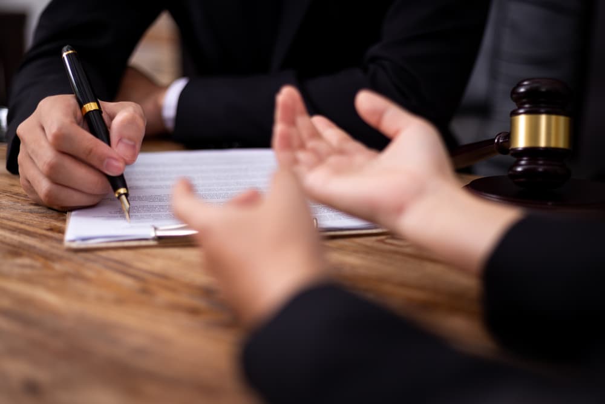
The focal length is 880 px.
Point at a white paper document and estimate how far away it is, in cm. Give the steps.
Location: (207, 185)
Endpoints: (72, 212), (372, 224)
Apparent size = sqrt((372 - 72)^2 + (224 - 212)^2) = 300 px
Actual size ≈ 22.1 cm
Depth = focal length * actual size / apparent size = 880 * 22.1 / 300 = 64.8 cm
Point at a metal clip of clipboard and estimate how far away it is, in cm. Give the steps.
Location: (171, 231)
Endpoints: (151, 232), (196, 230)
Apparent size = sqrt((196 - 151)^2 + (232 - 230)^2) = 45 px
Actual size ≈ 2.9 cm
Depth = focal length * actual size / apparent size = 880 * 2.9 / 45 = 56.7 cm
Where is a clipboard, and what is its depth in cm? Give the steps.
Location: (189, 236)
Endpoints: (63, 241), (388, 231)
Apparent size = sqrt((388 - 63)^2 + (241 - 231)^2) = 325 px
Actual size ≈ 20.2 cm
Depth = focal length * actual size / apparent size = 880 * 20.2 / 325 = 54.7 cm
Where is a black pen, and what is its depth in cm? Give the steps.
Location: (92, 116)
Endpoints: (66, 46), (129, 220)
Apparent size = sqrt((129 - 66)^2 + (220 - 46)^2) = 185 px
Actual size ≈ 13.2 cm
Depth = focal length * actual size / apparent size = 880 * 13.2 / 185 = 62.8 cm
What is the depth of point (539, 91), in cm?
57.1
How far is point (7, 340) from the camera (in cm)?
41.5
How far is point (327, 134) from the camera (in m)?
0.544
